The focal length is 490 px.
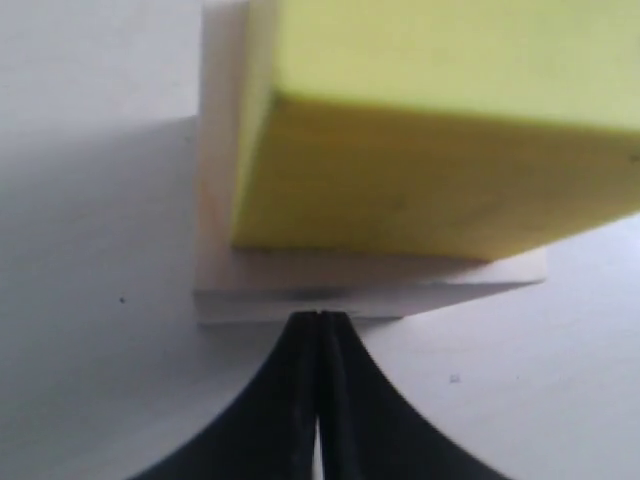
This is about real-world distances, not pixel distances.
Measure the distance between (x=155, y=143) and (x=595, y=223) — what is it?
147 millimetres

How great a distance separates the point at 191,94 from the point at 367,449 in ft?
0.513

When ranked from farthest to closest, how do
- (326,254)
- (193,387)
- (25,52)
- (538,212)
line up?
(25,52) > (193,387) > (326,254) > (538,212)

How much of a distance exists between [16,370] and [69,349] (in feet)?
0.050

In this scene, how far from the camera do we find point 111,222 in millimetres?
169

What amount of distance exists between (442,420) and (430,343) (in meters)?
0.026

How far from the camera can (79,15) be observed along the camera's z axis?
0.188 m

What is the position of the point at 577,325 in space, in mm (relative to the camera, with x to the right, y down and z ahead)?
(103, 43, 197)

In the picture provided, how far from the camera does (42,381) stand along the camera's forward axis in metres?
0.151

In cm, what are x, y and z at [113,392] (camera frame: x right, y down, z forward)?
(-6.3, 5.4, 15.4)

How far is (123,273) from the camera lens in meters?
0.165

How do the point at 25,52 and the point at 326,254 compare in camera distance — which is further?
the point at 25,52

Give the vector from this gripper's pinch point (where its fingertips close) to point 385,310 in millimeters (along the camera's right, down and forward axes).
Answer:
(19, -3, 33)

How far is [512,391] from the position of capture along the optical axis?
183 mm

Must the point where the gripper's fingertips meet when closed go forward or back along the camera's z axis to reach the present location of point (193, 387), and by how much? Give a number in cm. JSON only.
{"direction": "forward", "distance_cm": 4.0}

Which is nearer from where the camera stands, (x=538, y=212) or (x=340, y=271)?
(x=538, y=212)

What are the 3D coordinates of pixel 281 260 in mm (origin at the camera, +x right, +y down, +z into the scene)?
(-7, 8, 96)

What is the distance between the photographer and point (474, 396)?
179mm

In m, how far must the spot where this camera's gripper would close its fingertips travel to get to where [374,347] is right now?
0.061

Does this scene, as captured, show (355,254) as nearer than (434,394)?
Yes

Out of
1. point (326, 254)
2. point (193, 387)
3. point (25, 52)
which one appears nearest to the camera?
point (326, 254)

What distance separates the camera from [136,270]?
166 millimetres

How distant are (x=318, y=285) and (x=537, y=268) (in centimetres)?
4.8

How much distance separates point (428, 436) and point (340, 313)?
0.161ft

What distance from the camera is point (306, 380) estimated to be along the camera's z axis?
85mm

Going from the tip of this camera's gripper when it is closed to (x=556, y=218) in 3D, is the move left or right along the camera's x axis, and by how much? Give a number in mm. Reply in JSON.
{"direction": "right", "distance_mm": 36}

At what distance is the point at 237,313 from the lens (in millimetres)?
138
